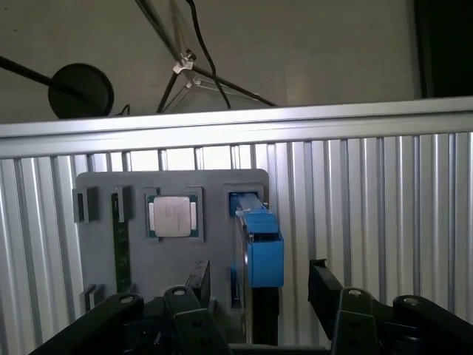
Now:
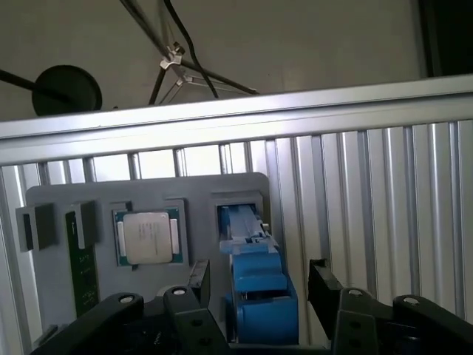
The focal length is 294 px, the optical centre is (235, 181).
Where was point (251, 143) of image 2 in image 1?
[256, 145]
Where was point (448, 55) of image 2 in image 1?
[439, 71]
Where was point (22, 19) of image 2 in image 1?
[42, 18]
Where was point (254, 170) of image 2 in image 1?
[257, 167]
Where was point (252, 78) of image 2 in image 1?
[256, 83]
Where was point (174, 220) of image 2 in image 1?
[194, 203]
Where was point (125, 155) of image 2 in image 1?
[155, 151]
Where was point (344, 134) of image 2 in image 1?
[329, 142]
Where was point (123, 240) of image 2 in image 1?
[152, 217]
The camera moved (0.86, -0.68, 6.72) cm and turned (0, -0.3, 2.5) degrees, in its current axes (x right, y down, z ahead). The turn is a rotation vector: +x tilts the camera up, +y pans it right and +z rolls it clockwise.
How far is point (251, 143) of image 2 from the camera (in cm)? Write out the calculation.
In image 1: (256, 145)
Lens distortion: small
With the camera's turn undone = (256, 145) rotated by (0, 0.3, -2.5) degrees = (256, 144)
Disparity in x = 256 - 251 = 5 px, too small to triangulate
Estimated depth ≈ 25.3 cm
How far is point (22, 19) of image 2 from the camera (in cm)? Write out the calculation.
In image 1: (42, 18)
Lens distortion: small
With the camera's turn undone = (42, 18) rotated by (0, 0.3, -2.5) degrees = (37, 27)
Disparity in x = 37 - 22 = 15 px
Pixels from centre = 37 - 235 = -198 px
Depth = (focal length * move right - pixels from centre * move ahead) / disparity = (294 * 0.86 - (-198) * 6.72) / 15 = (252.84 - (-1330.56)) / 15 = 1583.4 / 15 = 105.6 cm
